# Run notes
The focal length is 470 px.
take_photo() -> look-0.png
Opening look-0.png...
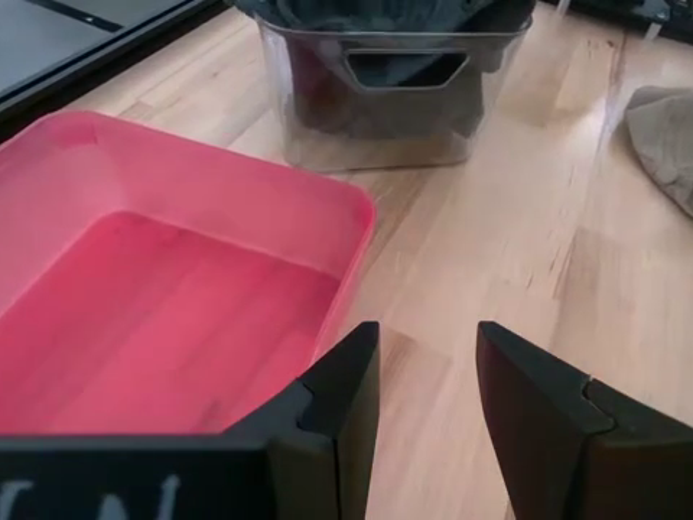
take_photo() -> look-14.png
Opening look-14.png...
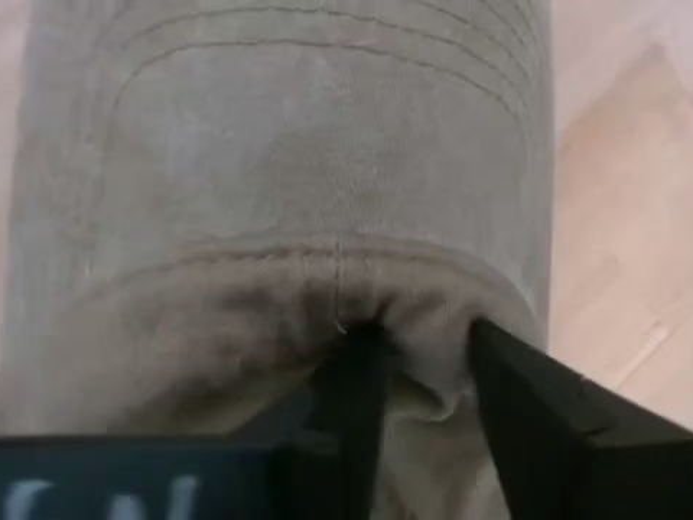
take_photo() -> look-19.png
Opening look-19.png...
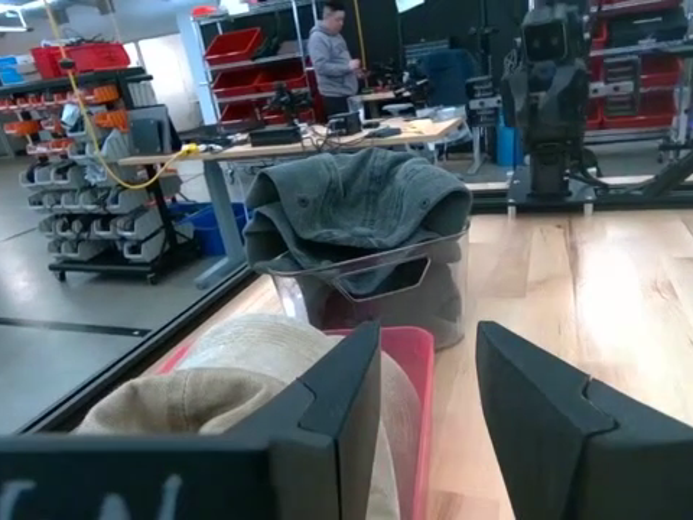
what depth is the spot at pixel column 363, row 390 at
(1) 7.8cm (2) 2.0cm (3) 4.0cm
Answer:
1
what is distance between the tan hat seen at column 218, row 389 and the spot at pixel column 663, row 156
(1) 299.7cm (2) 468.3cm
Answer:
2
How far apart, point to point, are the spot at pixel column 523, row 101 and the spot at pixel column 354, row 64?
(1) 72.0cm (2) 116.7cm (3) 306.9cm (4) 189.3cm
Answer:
3
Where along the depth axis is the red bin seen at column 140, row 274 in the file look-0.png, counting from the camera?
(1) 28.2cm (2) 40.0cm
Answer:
1
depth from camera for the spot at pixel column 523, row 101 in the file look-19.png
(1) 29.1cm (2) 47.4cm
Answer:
2
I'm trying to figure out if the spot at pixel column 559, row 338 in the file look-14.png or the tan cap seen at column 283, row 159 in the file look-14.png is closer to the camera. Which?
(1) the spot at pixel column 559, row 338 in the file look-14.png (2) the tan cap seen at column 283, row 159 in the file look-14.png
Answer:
2
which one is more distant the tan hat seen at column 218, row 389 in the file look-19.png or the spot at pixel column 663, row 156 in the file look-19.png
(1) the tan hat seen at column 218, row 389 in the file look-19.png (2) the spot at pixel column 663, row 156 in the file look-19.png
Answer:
2
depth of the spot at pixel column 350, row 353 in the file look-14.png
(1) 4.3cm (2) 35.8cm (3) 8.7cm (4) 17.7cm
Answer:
3
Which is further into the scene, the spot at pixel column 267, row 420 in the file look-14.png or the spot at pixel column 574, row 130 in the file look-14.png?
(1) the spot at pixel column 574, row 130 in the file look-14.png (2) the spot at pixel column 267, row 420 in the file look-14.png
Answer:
1
